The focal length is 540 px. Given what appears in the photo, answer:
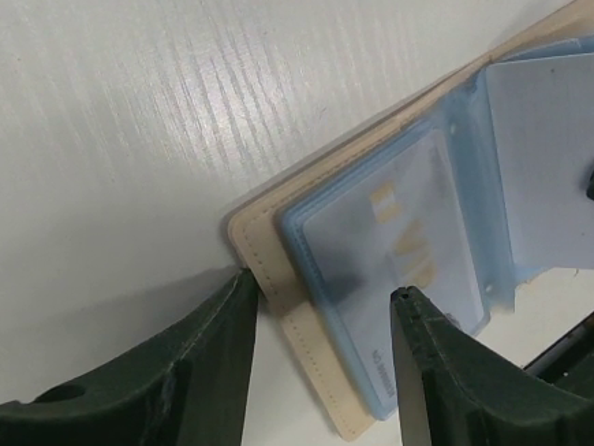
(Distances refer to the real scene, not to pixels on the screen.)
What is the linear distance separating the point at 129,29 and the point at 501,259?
0.495 ft

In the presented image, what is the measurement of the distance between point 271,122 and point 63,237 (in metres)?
0.056

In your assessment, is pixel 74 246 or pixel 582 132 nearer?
pixel 74 246

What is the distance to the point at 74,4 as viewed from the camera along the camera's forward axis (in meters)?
0.112

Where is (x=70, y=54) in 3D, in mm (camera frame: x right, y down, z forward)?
(-46, -34, 114)

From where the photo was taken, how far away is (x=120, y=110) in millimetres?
123

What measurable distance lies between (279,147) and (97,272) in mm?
55

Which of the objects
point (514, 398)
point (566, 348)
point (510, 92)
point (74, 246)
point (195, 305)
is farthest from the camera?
point (566, 348)

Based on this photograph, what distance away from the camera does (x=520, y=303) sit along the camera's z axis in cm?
22.7

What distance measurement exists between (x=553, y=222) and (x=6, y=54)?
17.1 cm

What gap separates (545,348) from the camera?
25.1 cm

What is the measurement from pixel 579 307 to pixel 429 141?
0.152 meters

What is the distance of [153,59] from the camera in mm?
122

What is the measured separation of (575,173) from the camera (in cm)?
17.2

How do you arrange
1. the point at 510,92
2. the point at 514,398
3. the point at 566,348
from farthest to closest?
the point at 566,348
the point at 510,92
the point at 514,398

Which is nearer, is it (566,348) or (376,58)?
(376,58)

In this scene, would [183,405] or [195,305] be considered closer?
[183,405]

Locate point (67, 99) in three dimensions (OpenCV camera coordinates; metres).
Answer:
(-0.048, -0.026, 0.117)

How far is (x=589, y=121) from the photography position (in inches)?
6.30

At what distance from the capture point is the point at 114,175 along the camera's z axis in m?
0.127

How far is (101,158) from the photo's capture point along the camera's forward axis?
4.88 inches

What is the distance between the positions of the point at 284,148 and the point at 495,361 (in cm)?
8.1

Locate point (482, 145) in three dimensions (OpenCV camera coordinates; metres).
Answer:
(0.063, -0.026, 0.175)
